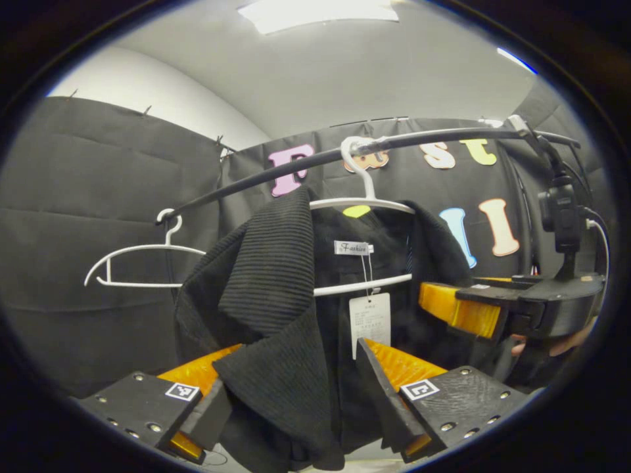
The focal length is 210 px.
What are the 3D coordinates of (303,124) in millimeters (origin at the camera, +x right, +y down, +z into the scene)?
(-126, -1695, 2430)

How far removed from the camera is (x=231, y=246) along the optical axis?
169mm

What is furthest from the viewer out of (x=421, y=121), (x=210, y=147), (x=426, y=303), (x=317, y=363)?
(x=210, y=147)

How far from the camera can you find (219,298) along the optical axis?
0.15 meters

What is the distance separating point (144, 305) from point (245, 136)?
85.05 inches

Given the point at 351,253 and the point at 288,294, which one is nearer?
the point at 288,294

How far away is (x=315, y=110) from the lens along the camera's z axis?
216.3 cm

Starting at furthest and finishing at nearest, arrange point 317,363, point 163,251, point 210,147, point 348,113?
point 348,113
point 210,147
point 163,251
point 317,363

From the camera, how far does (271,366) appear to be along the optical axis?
98mm

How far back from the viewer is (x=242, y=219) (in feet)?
3.89

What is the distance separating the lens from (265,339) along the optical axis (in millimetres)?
111

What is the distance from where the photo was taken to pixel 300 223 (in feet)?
0.54

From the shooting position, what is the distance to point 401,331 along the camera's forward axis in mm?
233

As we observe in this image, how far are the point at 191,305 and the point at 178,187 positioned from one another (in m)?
1.13

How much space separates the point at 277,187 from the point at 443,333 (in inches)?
45.59

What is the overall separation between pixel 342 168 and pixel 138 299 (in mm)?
1260

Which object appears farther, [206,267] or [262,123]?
[262,123]

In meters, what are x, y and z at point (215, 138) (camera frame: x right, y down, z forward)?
(-0.792, -0.906, 1.388)

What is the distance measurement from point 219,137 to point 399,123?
4.349 ft

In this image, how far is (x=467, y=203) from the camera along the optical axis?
838mm

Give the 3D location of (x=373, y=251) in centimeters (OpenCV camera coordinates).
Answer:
(7.3, 2.2, 25.7)

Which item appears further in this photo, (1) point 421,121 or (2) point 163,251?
(1) point 421,121

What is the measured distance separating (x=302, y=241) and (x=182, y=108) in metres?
2.00
